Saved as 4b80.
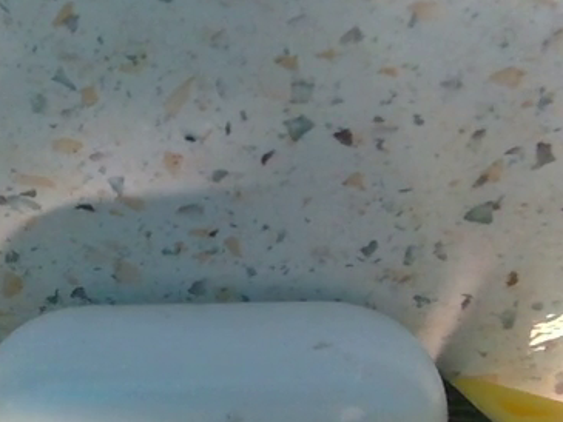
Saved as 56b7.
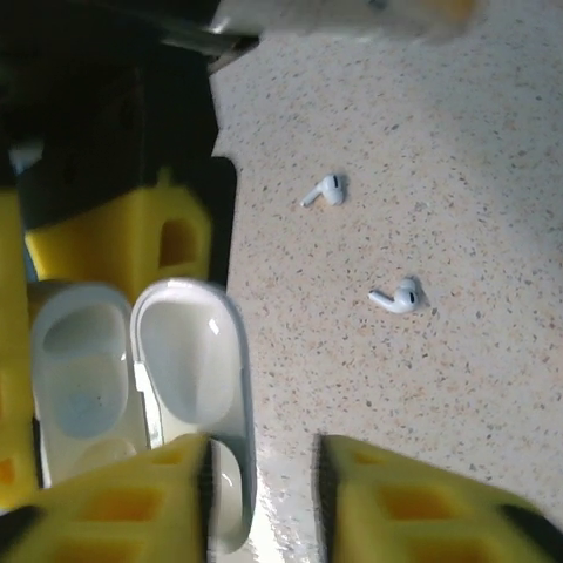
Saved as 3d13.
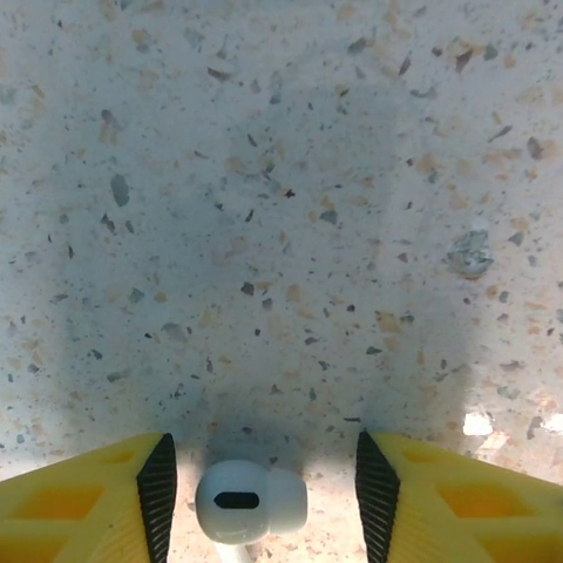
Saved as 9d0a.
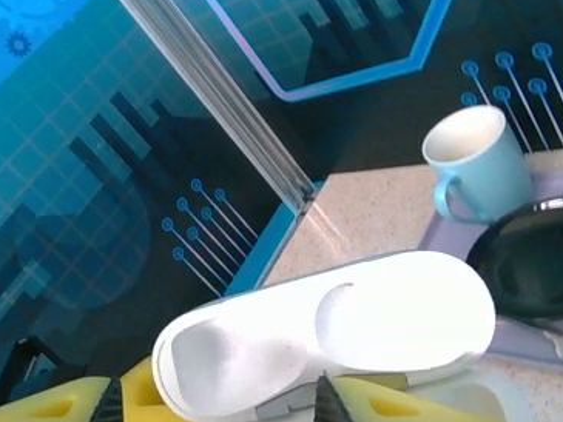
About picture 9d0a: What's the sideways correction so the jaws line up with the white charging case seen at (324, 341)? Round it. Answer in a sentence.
The sideways correction needed to align the end effector with the white charging case seen at (324, 341) is 2 centimeters right.

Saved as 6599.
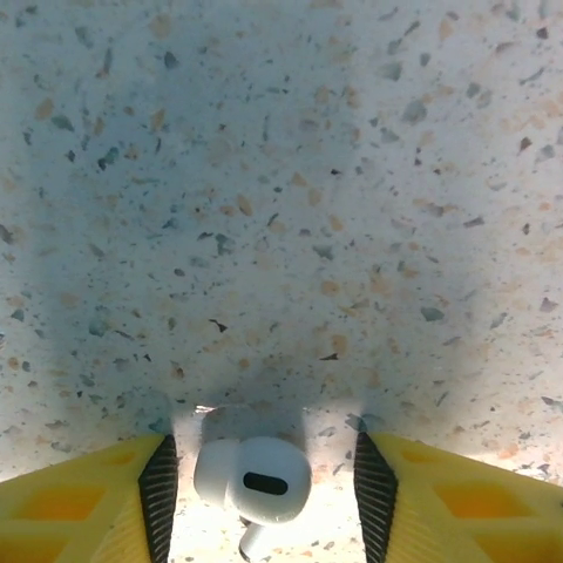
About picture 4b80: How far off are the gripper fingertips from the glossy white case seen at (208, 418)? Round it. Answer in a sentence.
The distance from the fingertips to the glossy white case seen at (208, 418) is 2 centimeters.

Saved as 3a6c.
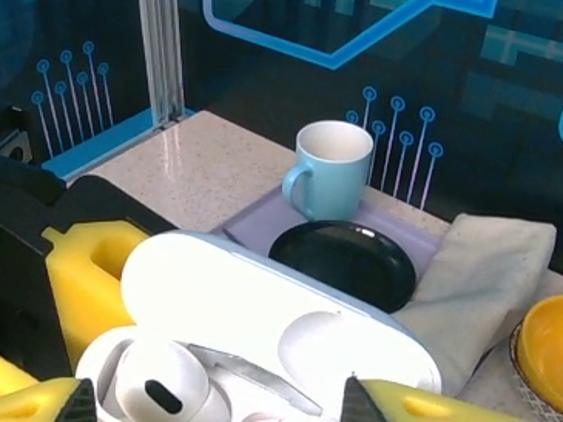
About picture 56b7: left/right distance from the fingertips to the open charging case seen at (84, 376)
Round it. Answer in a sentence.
The off-center distance of the open charging case seen at (84, 376) from the gripper centerline is 3 centimeters left.

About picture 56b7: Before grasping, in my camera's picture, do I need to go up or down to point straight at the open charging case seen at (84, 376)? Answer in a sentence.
In the wrist camera image, pointing straight at the open charging case seen at (84, 376) requires the gripper to move up.

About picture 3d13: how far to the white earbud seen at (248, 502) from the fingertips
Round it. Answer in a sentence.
Measured from the fingertips, the white earbud seen at (248, 502) is 1 centimeter away.

